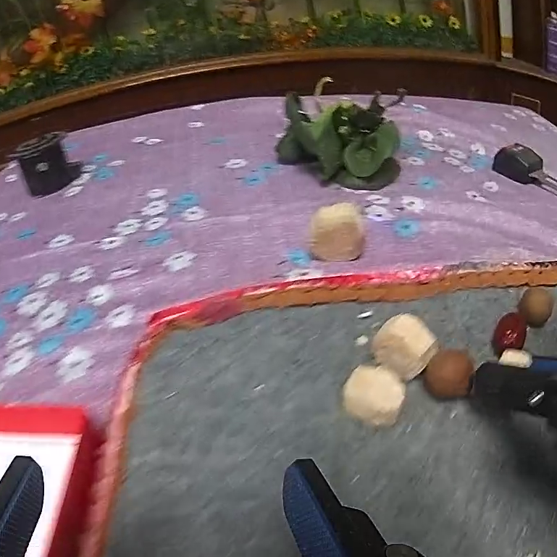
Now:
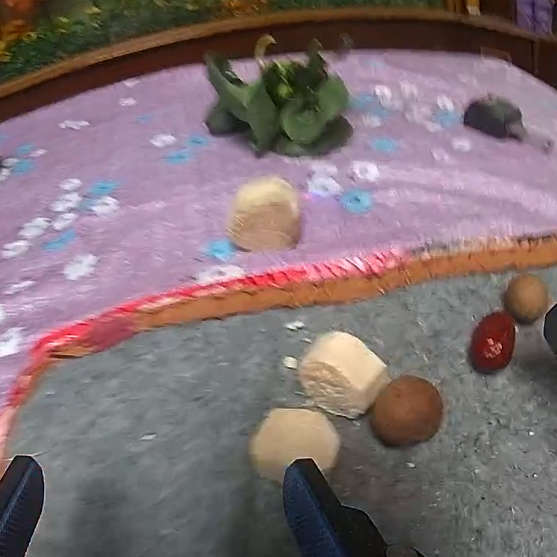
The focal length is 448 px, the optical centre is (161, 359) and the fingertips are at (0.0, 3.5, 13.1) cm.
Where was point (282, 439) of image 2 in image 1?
[363, 390]
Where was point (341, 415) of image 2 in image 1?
[402, 377]
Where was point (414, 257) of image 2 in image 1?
[452, 272]
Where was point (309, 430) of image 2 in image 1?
[382, 385]
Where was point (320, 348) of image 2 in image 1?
[389, 324]
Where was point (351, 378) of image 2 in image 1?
[412, 347]
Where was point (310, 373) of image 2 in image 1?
[381, 343]
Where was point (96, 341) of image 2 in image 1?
[208, 317]
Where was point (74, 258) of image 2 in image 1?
[174, 254]
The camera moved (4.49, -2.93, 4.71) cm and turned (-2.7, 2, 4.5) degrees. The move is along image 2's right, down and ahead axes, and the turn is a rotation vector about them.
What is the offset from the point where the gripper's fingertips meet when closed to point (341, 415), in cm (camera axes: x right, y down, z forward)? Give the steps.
Match in image 1: (402, 377)
Lens distortion: large, but it mostly cancels out here
Corrected for the turn = (402, 377) rotated by (2.7, -2, -4.5) degrees = (382, 338)
Disparity in y = 338 - 415 = -77 px
Pixels from centre = 338 - 359 = -21 px
Depth = (focal length * move down - pixels from centre * move ahead) / disparity = (448 * (-2.93) - (-21) * 4.71) / (-77) = (-1312.64 - (-98.91)) / (-77) = -1213.73 / (-77) = 15.8 cm
Right of the camera ≈ 6.7 cm
Down from the camera ≈ 2.1 cm
From the fingertips = (right, down, depth) - fingertips = (6.7, 2.1, 15.8) - (0.0, 3.5, 13.1) = (6.7, -1.4, 2.7) cm
Between the fingers? no
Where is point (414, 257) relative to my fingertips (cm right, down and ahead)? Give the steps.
Match in image 1: (452, 272)
Lens distortion: too large to triangulate
Estimated depth ≈ 18.6 cm
Right of the camera ≈ 12.2 cm
Down from the camera ≈ -4.9 cm
From the fingertips = (right, down, depth) - fingertips = (12.2, -4.9, 18.6) - (0.0, 3.5, 13.1) = (12.2, -8.4, 5.5) cm
Between the fingers? no
